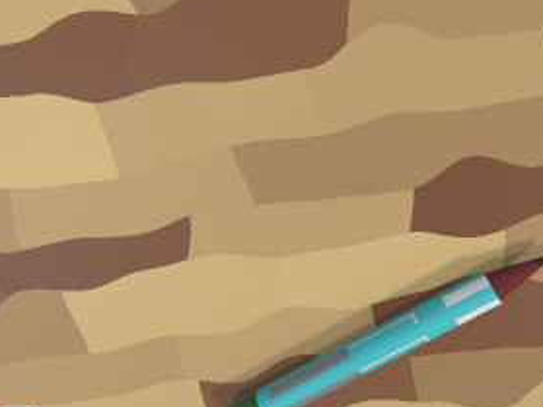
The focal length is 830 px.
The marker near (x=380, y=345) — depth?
about 29.3 cm
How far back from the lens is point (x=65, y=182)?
about 28.4 cm
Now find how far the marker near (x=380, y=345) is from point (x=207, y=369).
about 6.5 cm
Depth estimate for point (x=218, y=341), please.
about 30.7 cm
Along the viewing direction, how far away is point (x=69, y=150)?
about 28.0 cm
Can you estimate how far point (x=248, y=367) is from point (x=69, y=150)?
about 10.3 cm
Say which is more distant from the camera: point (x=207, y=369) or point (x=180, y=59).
point (x=207, y=369)
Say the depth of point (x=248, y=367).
about 31.1 cm
